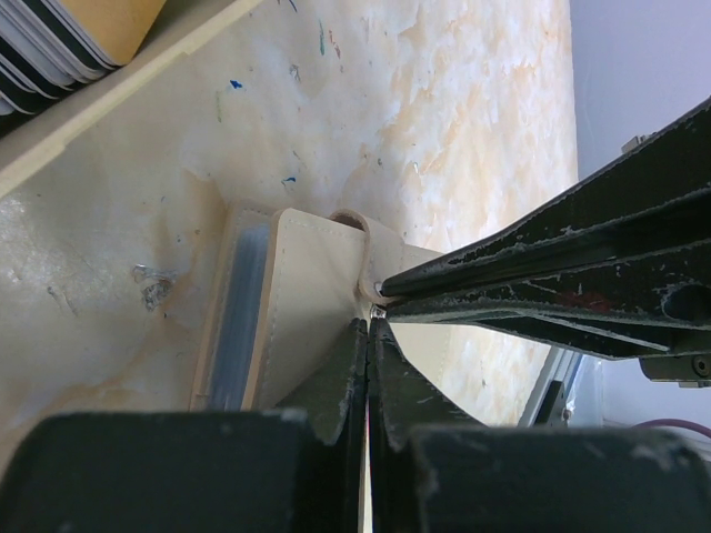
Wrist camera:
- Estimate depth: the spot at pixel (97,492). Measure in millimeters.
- about 30 mm
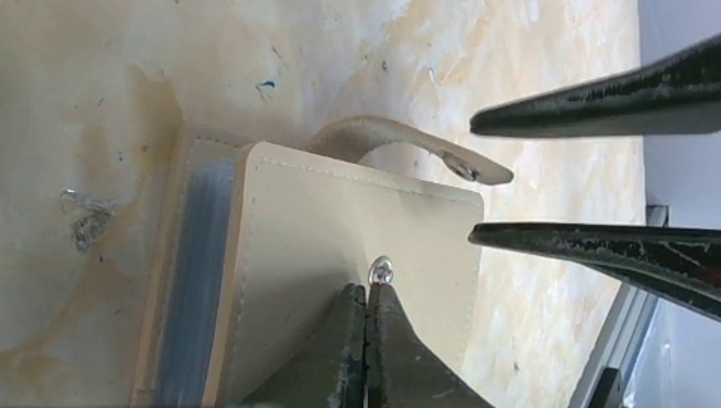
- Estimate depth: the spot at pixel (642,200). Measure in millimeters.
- about 531 mm
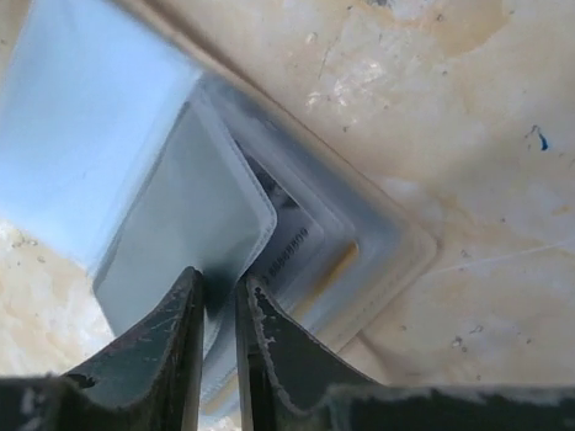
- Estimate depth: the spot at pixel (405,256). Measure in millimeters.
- about 159 mm
